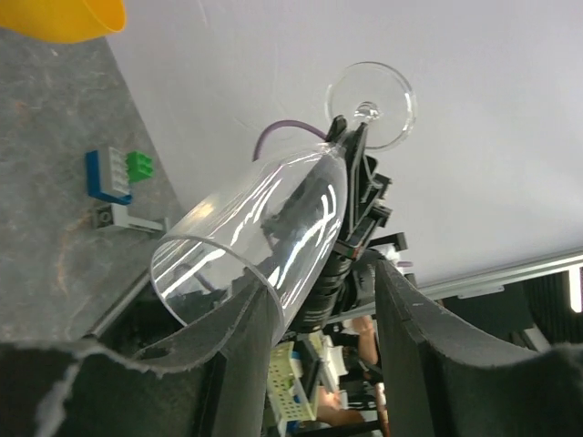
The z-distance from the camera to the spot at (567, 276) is 353.5 centimetres.
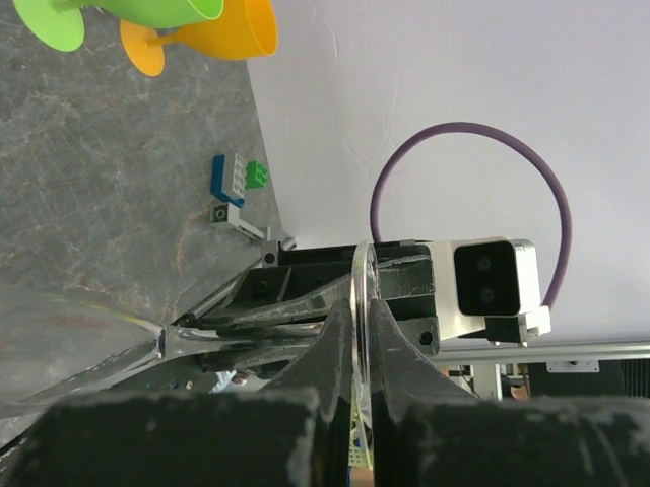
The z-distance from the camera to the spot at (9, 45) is 41.6 centimetres.
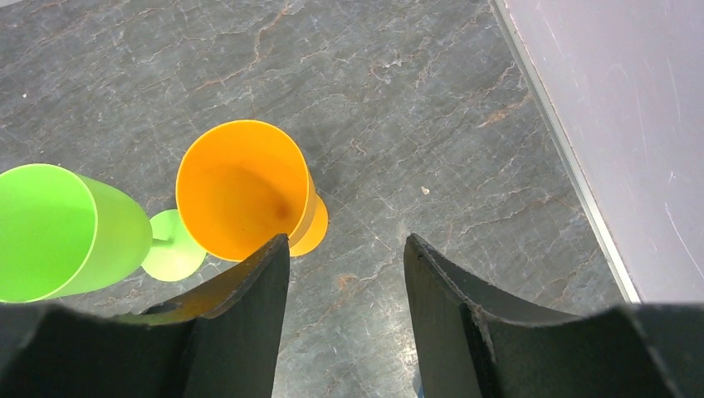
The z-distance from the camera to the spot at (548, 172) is 37.8 centimetres.
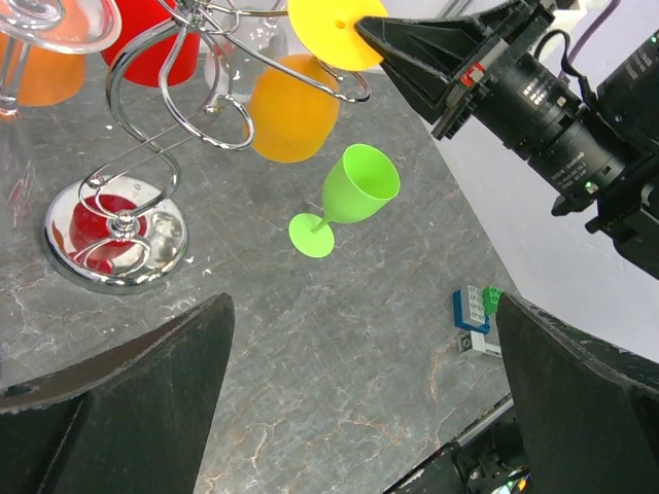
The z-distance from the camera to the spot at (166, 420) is 10.1 centimetres.
